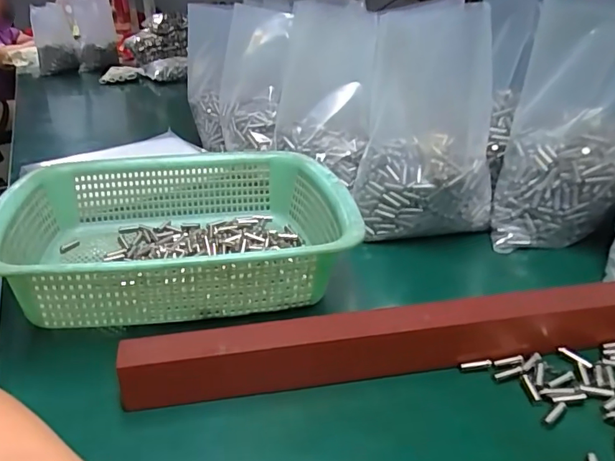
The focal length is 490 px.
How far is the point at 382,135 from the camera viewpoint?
22.59 inches

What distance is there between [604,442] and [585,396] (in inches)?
1.32

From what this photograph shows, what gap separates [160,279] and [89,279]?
0.049 m

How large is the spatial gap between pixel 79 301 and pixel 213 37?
1.805 ft

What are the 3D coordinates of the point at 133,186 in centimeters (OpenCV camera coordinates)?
(-18.7, -4.7, 50.5)

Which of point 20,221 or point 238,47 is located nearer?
point 20,221

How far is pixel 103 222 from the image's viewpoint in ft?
1.651

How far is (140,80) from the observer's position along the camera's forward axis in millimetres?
1319

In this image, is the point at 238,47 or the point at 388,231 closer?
the point at 388,231

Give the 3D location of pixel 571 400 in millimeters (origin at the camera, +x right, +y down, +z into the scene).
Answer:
(159, 104, 333)

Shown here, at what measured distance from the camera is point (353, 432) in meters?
0.302

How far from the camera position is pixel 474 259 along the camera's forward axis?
0.526 m

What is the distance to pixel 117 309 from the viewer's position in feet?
1.148

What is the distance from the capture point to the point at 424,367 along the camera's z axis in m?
0.354

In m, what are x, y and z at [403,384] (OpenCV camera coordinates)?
(0.062, 0.103, 0.345)

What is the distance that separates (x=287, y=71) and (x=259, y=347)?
427mm

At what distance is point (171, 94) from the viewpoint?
132.5 cm

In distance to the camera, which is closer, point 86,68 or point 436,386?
point 436,386

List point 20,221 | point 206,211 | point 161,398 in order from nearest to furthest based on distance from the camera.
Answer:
point 161,398 < point 20,221 < point 206,211

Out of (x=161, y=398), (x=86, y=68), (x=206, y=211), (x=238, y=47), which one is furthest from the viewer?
(x=86, y=68)

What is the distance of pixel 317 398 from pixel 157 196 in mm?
292

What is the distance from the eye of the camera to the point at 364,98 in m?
0.576
